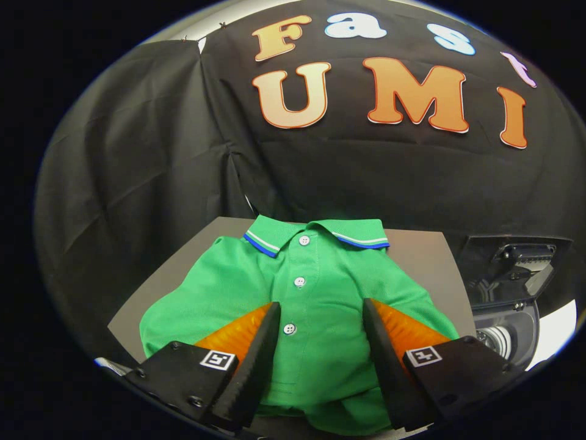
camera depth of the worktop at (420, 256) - 20.2 centimeters.
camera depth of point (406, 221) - 77.7 centimeters.
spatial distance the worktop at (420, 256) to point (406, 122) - 61.8 centimeters.
